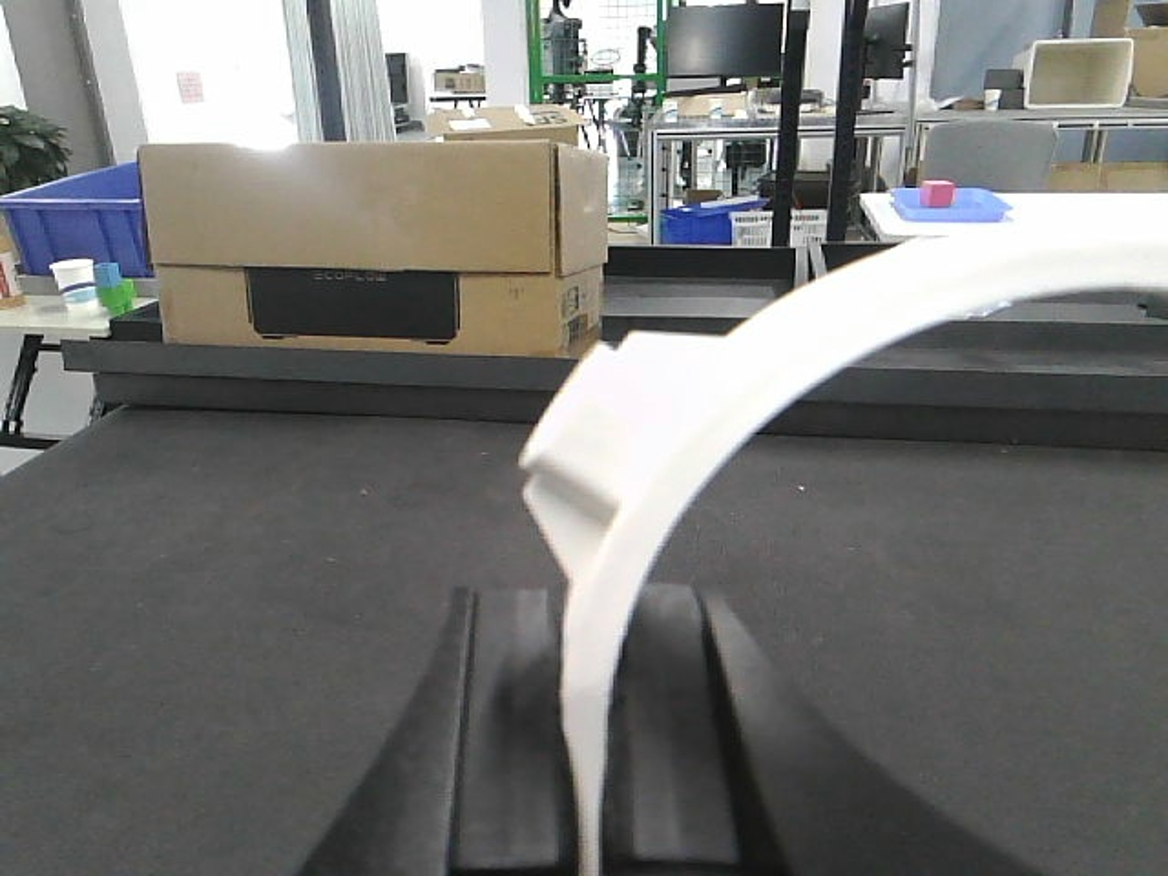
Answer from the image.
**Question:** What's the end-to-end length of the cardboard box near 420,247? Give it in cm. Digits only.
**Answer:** 50.0

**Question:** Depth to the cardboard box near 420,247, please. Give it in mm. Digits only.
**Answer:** 939

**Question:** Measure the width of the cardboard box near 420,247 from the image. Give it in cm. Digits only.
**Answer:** 21.6

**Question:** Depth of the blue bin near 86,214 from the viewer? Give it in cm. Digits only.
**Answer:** 159.1

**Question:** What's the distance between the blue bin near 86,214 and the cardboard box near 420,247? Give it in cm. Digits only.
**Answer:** 97.1

